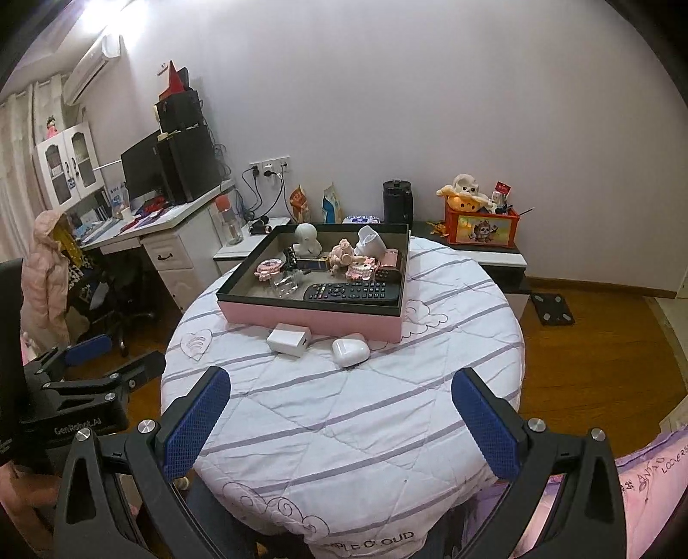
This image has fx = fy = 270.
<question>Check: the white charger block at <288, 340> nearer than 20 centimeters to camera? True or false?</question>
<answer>false</answer>
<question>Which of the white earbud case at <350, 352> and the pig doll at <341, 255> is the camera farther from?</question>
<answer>The pig doll, by depth.</answer>
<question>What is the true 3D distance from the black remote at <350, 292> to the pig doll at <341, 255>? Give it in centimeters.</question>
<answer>Somewhere around 7.3 centimeters.</answer>
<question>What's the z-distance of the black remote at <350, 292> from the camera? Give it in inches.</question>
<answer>The depth is 16.1 inches.</answer>
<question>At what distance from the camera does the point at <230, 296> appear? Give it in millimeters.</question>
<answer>Around 382 millimeters.</answer>
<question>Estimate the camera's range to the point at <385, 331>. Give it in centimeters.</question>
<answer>Roughly 33.6 centimeters.</answer>
